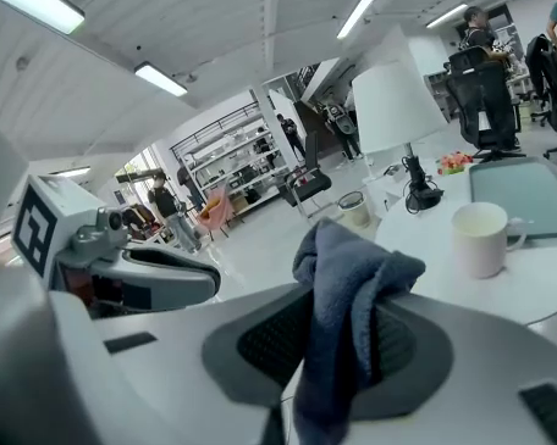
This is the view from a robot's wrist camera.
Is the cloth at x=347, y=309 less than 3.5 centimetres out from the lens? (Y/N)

N.

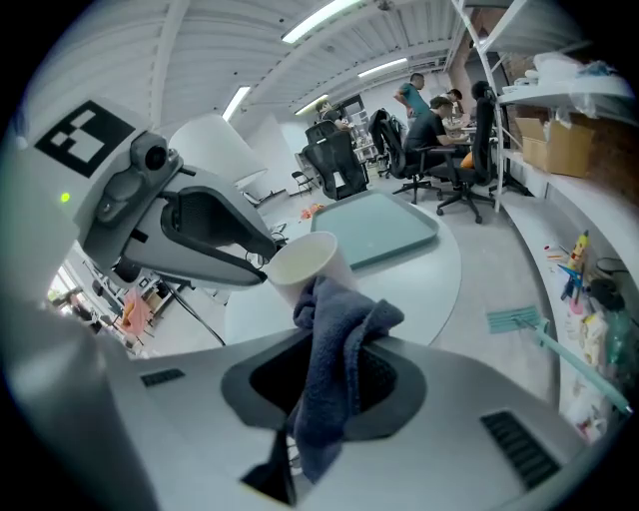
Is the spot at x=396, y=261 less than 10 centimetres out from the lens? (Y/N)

N.

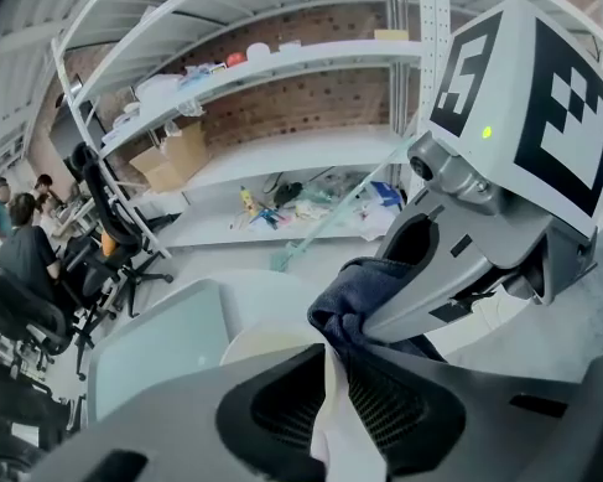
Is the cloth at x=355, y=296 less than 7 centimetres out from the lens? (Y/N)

N.

